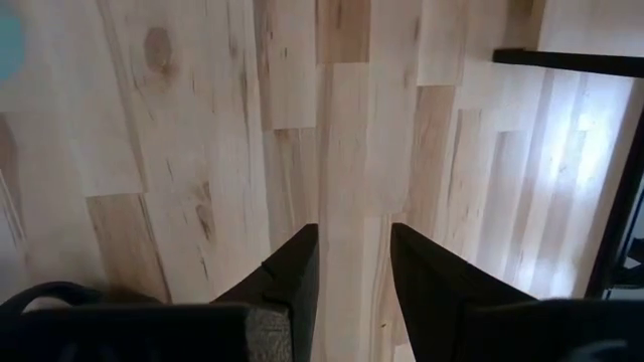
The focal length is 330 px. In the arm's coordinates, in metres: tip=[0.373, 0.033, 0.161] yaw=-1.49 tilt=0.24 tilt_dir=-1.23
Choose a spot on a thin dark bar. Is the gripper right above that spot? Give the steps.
Thin dark bar: at (605, 64)
Going straight down, the gripper lands at: (295, 145)
Offset right in the picture ≈ 0.177 m
Offset up in the picture ≈ 0.061 m
Picture right, in the arm's axes = (cos(yaw), sin(yaw)) = (cos(-1.49), sin(-1.49)) = (0.081, -0.997)
Picture up, in the arm's axes = (-sin(yaw), cos(yaw)) = (0.997, 0.081)
Move = offset right × picture right + offset up × picture up = 0.177 × (0.081, -0.997) + 0.061 × (0.997, 0.081) = (0.075, -0.172) m
Goal = tip + move = (0.373, 0.033) + (0.075, -0.172) = (0.448, -0.139) m
Length of the move = √(0.075² + (-0.172)²) = 0.188 m
Lined up (within 0.02 m)? 0.188 ≥ 0.02, so no
